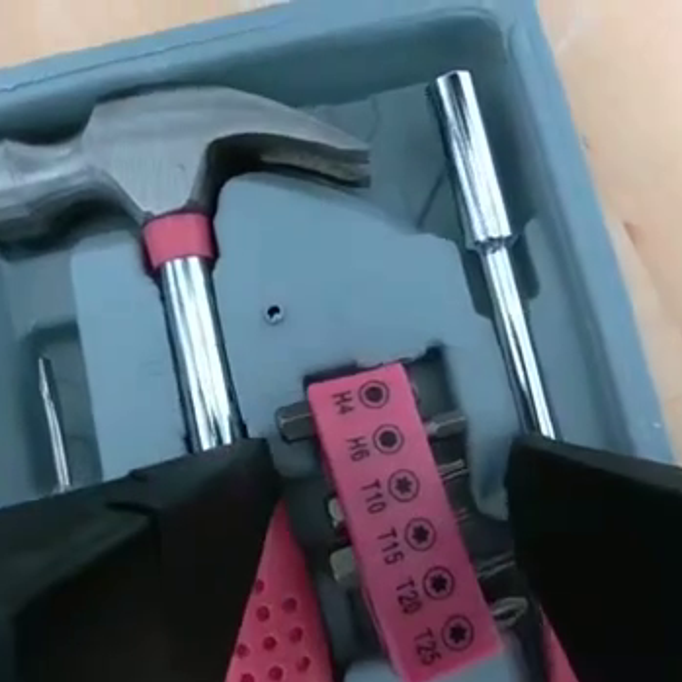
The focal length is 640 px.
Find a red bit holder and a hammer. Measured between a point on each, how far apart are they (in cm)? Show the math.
Red bit holder: pixel (399, 516), depth ≈ 10.0 cm
Hammer: pixel (167, 165), depth ≈ 11.1 cm
Gap in the image plane ≈ 7.1 cm
Depth gap = 11.1 − 10.0 = 1.1 cm
Straight-line distance = √(gap in the image plane² + depth gap²) = √(7.1² + 1.1²) = 7.2 cm
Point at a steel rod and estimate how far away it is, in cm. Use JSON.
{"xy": [487, 235], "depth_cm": 11.1}
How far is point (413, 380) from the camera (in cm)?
10.9
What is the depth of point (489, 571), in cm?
10.3
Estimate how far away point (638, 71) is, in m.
0.136
